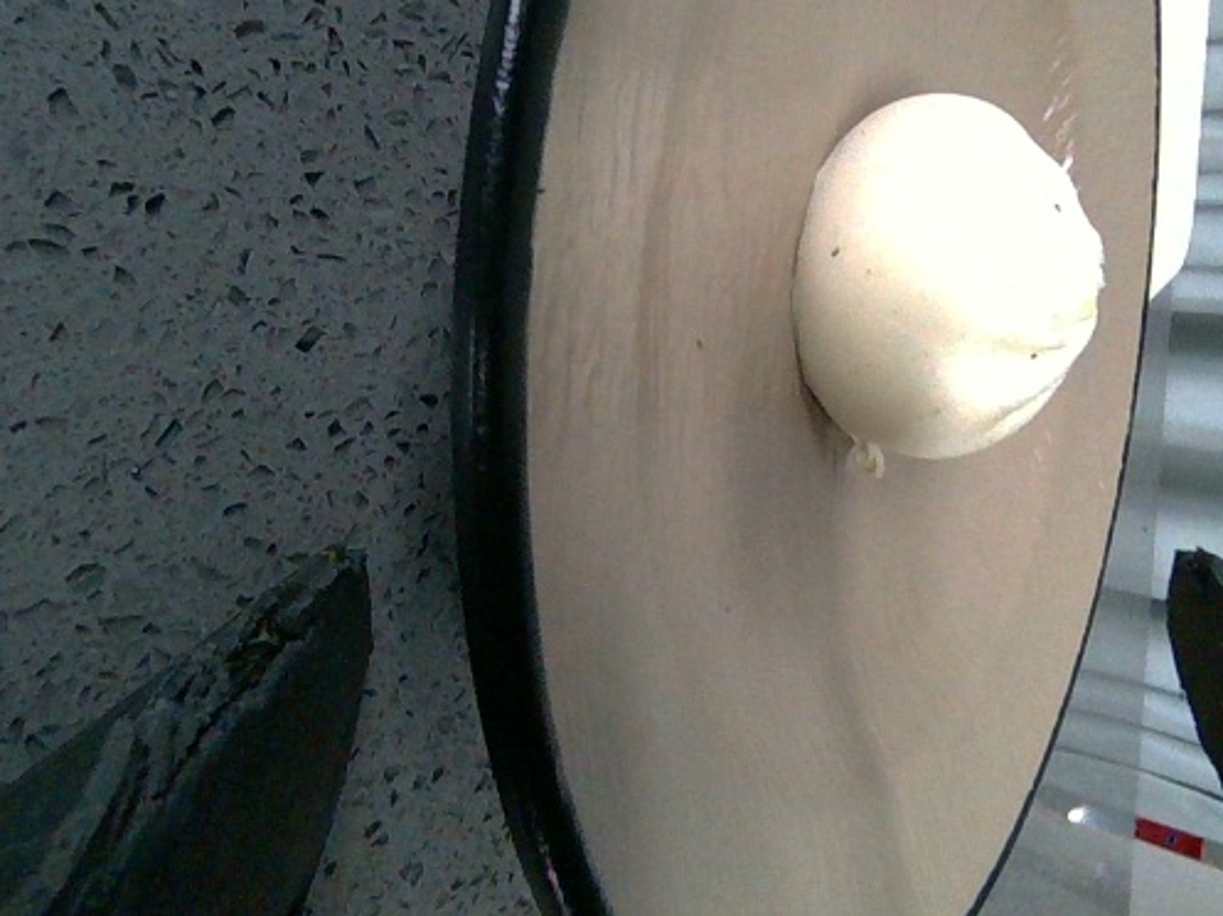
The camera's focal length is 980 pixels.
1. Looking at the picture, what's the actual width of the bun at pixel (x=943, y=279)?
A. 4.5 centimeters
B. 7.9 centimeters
A
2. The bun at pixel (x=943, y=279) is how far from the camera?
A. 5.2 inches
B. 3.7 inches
A
